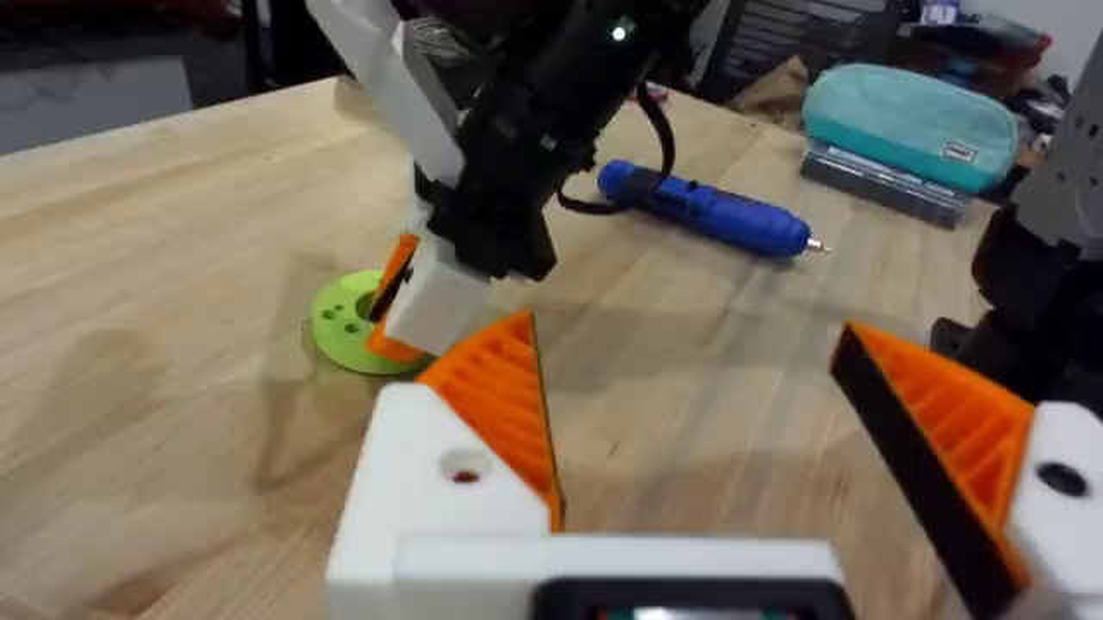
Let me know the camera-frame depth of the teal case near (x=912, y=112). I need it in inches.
29.1 in
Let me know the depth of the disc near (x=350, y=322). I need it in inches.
15.2 in
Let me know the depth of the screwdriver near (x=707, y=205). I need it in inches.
23.0 in
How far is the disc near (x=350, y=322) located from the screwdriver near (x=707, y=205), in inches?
13.8 in
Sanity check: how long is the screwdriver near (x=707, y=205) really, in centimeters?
20.9 cm
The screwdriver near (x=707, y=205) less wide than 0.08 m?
yes
